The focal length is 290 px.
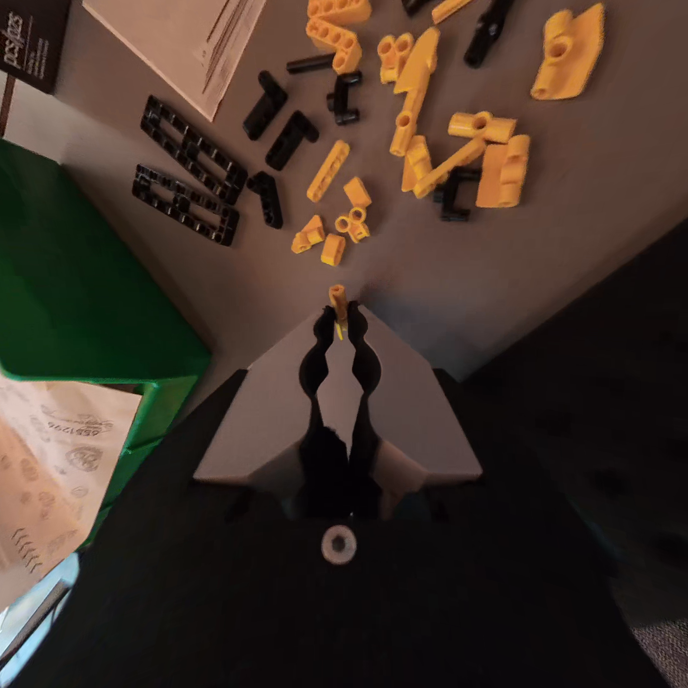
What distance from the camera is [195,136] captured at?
18.6cm

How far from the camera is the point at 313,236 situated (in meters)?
0.153

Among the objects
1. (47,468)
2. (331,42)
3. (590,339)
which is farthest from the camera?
(47,468)

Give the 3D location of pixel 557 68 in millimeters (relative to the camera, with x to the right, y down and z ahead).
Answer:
(77, -99, 104)

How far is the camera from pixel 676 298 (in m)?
0.086

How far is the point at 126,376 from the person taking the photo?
0.141m

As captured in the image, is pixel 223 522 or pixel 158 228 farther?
pixel 158 228

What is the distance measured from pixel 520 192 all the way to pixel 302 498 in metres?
0.177

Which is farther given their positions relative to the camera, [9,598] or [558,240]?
[9,598]

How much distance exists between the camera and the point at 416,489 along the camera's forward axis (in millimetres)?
65

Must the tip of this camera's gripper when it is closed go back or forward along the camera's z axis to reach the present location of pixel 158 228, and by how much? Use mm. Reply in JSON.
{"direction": "forward", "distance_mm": 67}

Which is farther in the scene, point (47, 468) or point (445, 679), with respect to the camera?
point (47, 468)

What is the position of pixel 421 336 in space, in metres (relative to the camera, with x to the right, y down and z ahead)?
(0.038, -0.004, 0.140)

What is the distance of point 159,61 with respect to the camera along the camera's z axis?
0.201m

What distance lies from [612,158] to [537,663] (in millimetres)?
146

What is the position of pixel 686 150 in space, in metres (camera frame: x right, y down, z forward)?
(0.114, -0.064, 0.096)

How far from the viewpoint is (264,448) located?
0.070 m

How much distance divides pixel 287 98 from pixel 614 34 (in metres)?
0.142

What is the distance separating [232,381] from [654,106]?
0.169m

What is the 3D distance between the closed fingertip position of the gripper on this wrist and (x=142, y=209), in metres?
0.198

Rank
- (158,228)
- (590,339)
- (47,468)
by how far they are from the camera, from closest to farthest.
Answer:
(590,339), (47,468), (158,228)

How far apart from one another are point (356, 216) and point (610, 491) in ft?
0.477

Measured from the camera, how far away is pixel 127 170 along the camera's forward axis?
0.230 m

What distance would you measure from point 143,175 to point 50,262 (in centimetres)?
9.1

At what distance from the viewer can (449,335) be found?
0.135 m

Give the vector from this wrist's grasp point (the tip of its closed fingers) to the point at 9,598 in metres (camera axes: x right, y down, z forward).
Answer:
(-0.224, 0.185, 0.040)

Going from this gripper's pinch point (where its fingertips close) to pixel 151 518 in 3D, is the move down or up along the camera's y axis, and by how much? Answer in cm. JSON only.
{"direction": "down", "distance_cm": 4.9}
